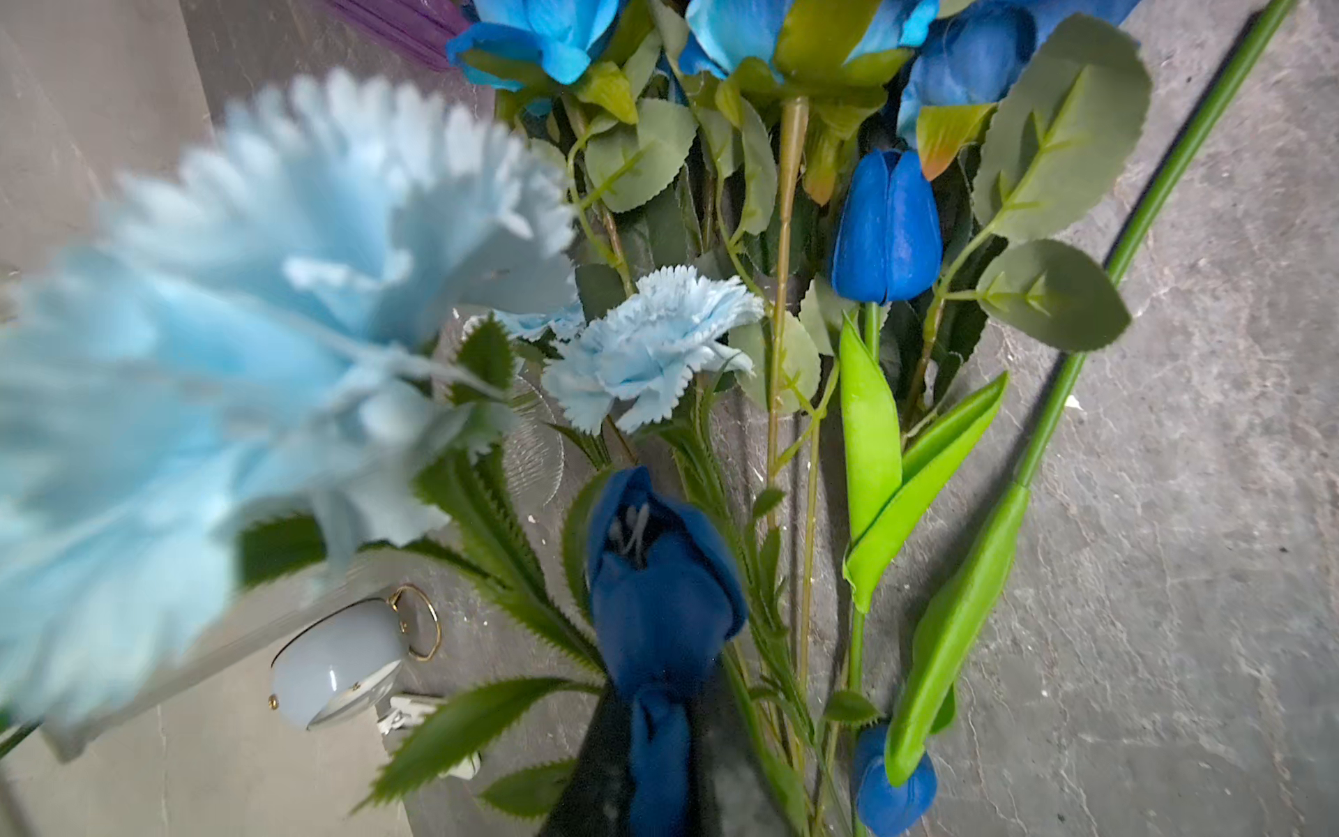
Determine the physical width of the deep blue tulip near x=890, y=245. 2.9 cm
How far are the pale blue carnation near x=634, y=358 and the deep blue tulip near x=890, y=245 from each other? 8.2 cm
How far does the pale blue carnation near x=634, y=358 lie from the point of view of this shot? 13.6 cm
